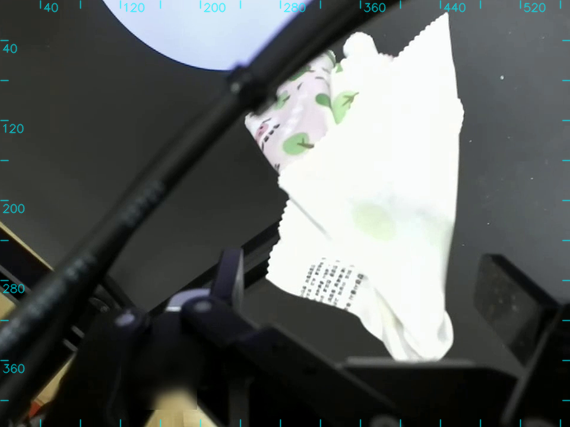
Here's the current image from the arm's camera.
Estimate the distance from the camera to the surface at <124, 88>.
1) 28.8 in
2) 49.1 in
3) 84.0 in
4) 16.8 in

4

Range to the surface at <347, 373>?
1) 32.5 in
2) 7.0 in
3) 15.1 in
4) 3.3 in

4

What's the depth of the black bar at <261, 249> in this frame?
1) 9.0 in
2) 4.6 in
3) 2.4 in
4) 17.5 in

1

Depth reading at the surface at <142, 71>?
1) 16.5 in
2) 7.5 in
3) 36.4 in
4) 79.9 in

1

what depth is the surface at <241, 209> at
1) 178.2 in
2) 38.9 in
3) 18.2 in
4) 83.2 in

3

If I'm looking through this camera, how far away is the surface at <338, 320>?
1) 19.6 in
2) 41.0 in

1

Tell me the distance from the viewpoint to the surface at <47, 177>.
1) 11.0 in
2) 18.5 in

2

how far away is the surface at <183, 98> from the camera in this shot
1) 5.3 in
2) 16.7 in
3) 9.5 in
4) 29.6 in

2

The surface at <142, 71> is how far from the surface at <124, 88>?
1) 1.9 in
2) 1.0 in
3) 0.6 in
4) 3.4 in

2

